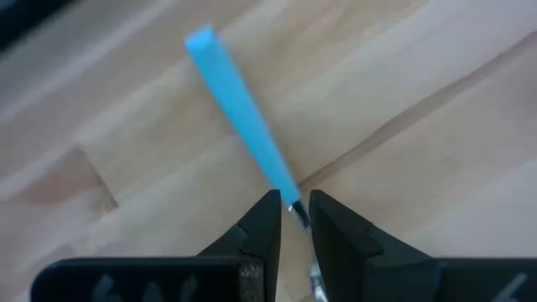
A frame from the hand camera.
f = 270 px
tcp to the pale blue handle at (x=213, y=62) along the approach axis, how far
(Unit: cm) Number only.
4.0
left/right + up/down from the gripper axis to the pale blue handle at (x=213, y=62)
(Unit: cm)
left: 3.8, up: 5.2
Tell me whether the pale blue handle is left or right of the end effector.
left
